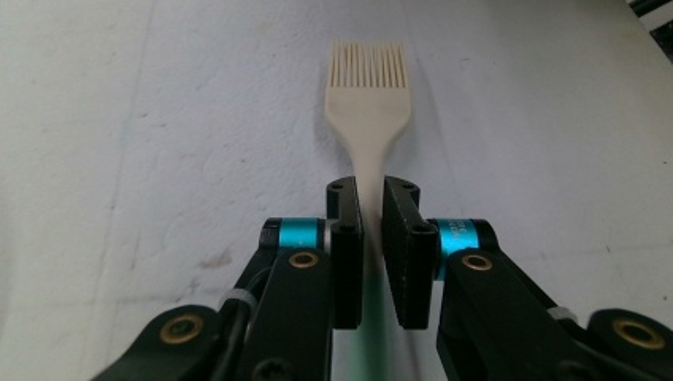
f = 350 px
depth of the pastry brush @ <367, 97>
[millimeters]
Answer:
That's 128 mm.
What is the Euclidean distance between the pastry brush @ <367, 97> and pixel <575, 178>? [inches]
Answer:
roughly 3.4 in
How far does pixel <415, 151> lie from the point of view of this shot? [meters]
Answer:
The depth is 0.138 m.
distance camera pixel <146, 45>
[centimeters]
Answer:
16.4 cm from the camera.
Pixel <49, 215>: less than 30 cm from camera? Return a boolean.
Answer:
True
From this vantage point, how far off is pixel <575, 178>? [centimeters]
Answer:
Pixel <575, 178> sits about 13.3 cm away.
